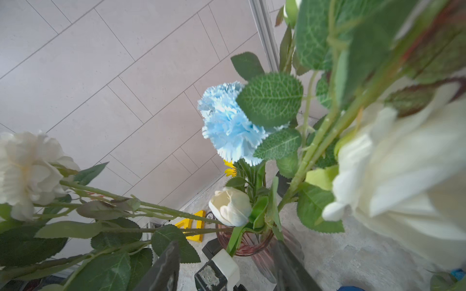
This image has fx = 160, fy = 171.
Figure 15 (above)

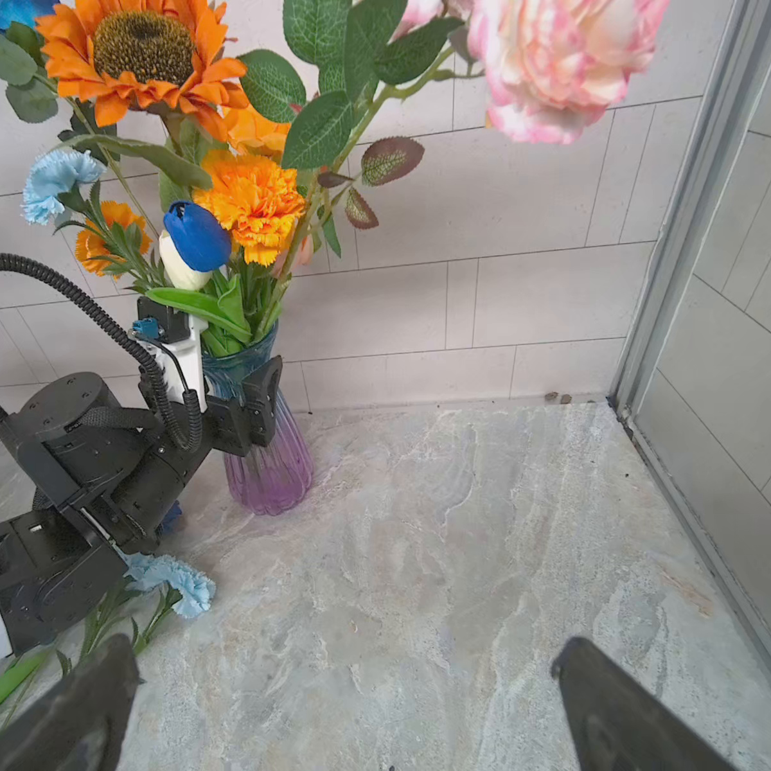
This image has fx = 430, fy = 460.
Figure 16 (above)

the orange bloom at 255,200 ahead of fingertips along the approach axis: 10.5 in.
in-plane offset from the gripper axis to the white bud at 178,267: Left 4.9 in, up 1.2 in.
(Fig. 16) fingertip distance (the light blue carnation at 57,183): 12.3 in.
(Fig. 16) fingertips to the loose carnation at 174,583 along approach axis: 9.7 in.
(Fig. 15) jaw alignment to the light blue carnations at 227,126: Left 0.0 in, up 1.9 in.
